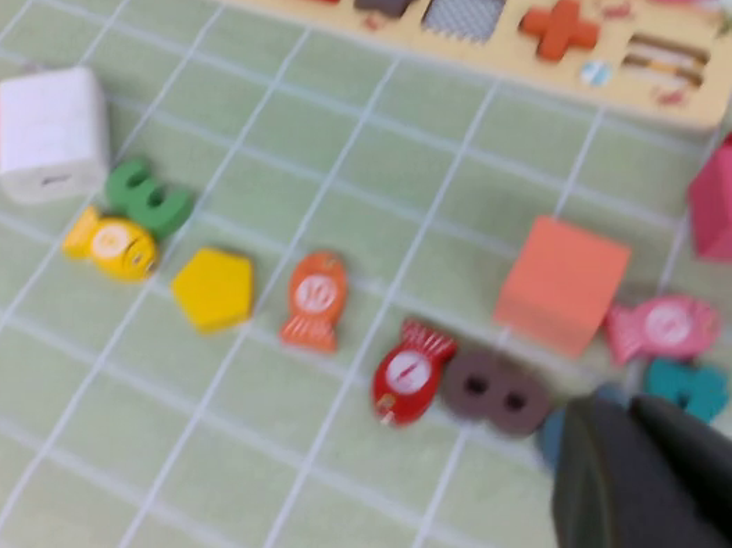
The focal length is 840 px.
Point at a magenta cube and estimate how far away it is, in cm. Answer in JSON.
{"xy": [711, 186], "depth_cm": 33.5}
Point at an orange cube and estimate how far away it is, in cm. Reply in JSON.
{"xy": [563, 280], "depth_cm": 31.0}
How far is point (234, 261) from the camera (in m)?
0.352
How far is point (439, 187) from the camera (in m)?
0.373
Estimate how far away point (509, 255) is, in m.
0.355
